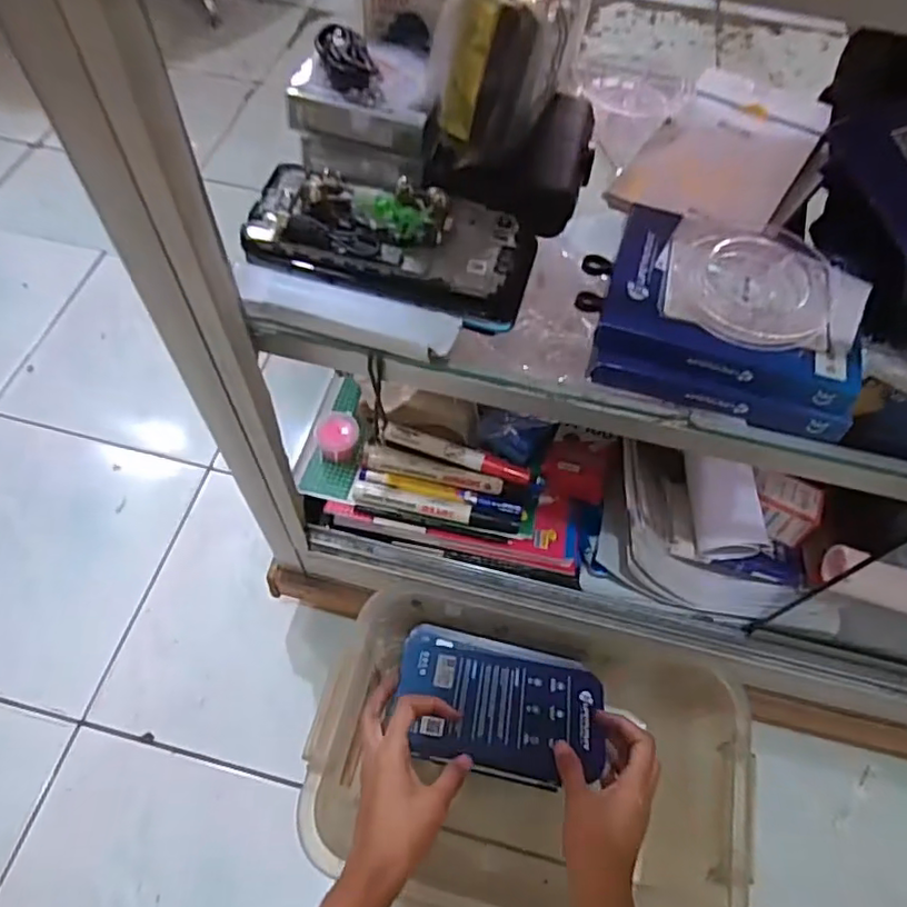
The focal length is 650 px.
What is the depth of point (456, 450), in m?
0.57
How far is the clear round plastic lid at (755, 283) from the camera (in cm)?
34.9
